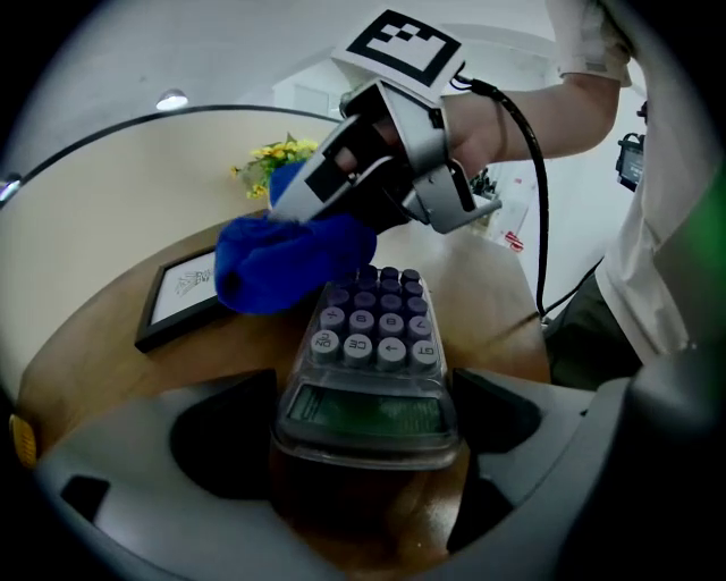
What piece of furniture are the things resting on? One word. Table
Hey, which is nearer the camera, pixel (293,347) or the calculator at (369,373)? calculator at (369,373)
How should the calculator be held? Grip it gently by its sides, without pressing the keys or the screen.
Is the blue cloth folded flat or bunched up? The blue cloth is bunched up.
